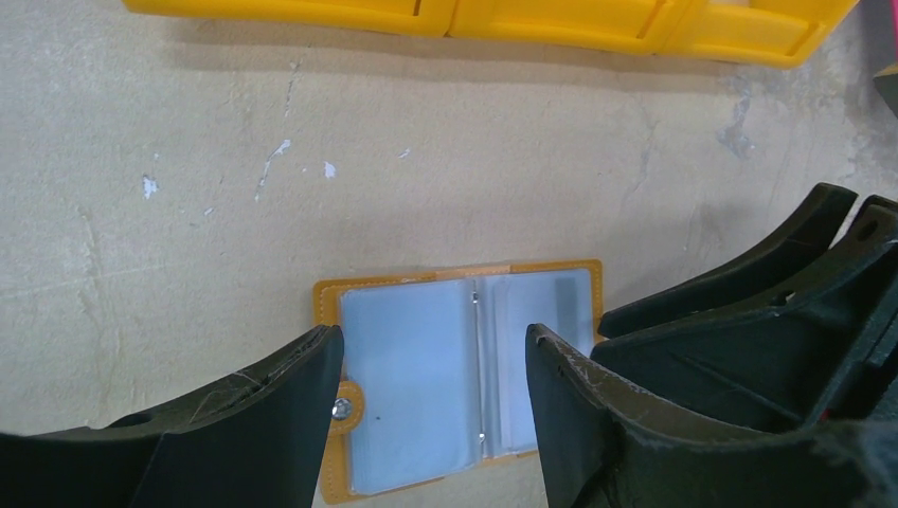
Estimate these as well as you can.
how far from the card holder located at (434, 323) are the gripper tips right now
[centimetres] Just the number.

6.8

